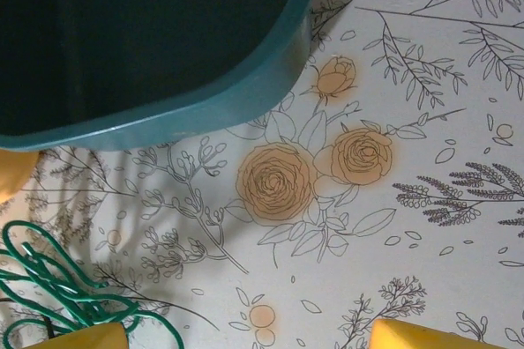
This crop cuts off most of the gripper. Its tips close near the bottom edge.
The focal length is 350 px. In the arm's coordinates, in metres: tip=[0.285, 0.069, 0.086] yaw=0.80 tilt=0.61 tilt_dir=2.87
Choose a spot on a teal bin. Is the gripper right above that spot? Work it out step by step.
Teal bin: at (103, 73)
Going straight down, the gripper lands at: (296, 295)
Gap right in the image: about -0.105 m
Gap up in the image: about 0.122 m
Image right, in the arm's axes = (cos(yaw), sin(yaw)) = (cos(0.80), sin(0.80)) = (0.697, 0.717)
Image up, in the arm's axes = (-sin(yaw), cos(yaw)) = (-0.717, 0.697)
Move = gap right * image right + gap up * image up = -0.105 * (0.697, 0.717) + 0.122 * (-0.717, 0.697) = (-0.161, 0.010) m
New position = tip + move = (0.285, 0.069) + (-0.161, 0.010) = (0.124, 0.079) m
Distance to move = sqrt((-0.161)^2 + 0.010^2) = 0.161 m
Lined up (within 0.02 m)? 0.161 >= 0.02, so no
